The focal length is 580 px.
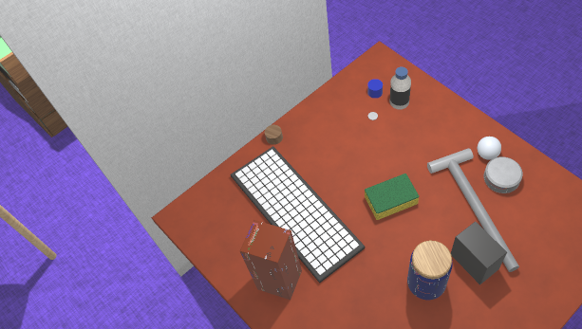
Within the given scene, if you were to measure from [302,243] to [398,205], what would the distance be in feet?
0.77

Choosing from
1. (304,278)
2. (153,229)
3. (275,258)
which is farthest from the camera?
(153,229)

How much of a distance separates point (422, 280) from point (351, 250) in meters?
0.20

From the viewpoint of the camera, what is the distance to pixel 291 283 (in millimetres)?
1233

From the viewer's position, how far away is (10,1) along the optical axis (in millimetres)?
1112

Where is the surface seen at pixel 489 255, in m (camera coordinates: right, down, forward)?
(0.405, 0.187, 1.160)

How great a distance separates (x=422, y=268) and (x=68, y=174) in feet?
5.89

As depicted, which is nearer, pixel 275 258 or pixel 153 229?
pixel 275 258

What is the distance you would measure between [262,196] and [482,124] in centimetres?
58.4

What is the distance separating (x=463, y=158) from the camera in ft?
4.51

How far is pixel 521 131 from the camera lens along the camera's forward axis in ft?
7.66

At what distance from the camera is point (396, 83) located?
56.22 inches

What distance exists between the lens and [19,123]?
2656 millimetres

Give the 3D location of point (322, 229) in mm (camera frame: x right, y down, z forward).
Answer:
(72, 149, 1321)

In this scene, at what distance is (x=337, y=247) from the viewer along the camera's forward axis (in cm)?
129.3

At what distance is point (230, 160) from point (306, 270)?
35.8 cm

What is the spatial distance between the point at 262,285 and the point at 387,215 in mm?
330

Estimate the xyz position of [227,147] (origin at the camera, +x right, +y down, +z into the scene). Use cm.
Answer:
(-20.1, -5.4, 186.7)

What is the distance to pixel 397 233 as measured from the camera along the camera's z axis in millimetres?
1312

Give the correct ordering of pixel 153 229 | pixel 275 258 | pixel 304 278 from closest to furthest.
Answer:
1. pixel 275 258
2. pixel 304 278
3. pixel 153 229

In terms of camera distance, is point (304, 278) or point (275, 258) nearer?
point (275, 258)

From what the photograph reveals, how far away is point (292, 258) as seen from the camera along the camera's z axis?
1.19m
